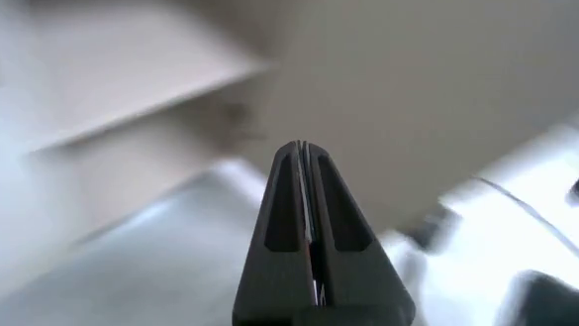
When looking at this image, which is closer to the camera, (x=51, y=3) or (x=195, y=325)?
(x=51, y=3)

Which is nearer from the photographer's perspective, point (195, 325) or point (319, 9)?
point (319, 9)

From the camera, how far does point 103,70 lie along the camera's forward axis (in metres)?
0.454

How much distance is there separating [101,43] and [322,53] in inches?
13.42

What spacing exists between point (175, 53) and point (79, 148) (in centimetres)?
30.6

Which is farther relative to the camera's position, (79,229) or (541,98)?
(79,229)

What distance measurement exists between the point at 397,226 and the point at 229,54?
1.486ft

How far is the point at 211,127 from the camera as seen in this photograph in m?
0.818

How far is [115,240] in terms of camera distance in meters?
0.693

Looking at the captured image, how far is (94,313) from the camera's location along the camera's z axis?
24.16 inches

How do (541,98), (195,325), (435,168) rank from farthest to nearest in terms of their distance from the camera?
(195,325) > (435,168) > (541,98)

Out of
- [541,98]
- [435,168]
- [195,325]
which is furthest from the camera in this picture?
[195,325]

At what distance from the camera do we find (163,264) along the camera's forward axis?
71.7 centimetres

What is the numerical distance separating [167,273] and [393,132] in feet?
1.860

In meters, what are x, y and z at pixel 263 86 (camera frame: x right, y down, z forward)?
(-0.051, -0.149, 0.632)

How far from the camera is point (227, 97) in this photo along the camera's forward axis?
720 millimetres

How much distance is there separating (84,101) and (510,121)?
1.837 feet

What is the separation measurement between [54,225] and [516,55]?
0.715m

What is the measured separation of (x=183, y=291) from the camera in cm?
71.0

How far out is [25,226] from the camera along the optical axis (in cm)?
45.6

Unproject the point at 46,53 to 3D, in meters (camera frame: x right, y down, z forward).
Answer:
(-0.335, -0.151, 0.429)

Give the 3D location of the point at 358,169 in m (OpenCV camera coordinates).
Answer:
(0.127, 0.013, 0.601)

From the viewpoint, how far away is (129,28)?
517 mm
